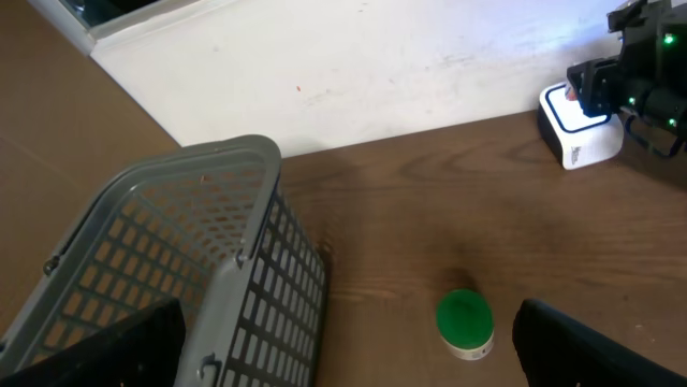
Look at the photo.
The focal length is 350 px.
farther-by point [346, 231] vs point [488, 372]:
206 mm.
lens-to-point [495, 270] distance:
512 mm.
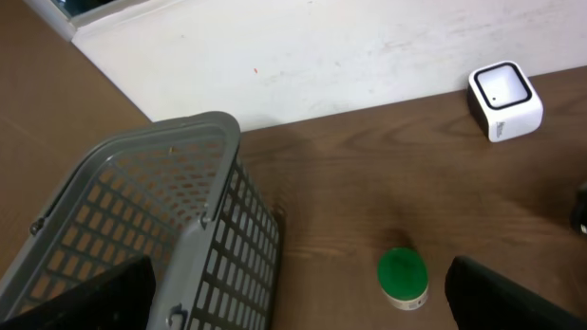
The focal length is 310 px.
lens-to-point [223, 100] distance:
757 mm.
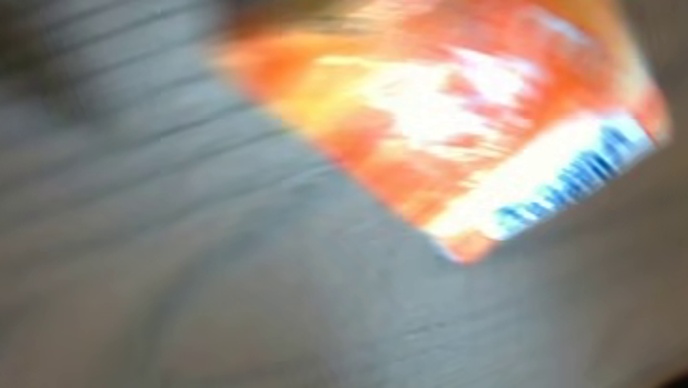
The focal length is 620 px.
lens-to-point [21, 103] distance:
118 mm.
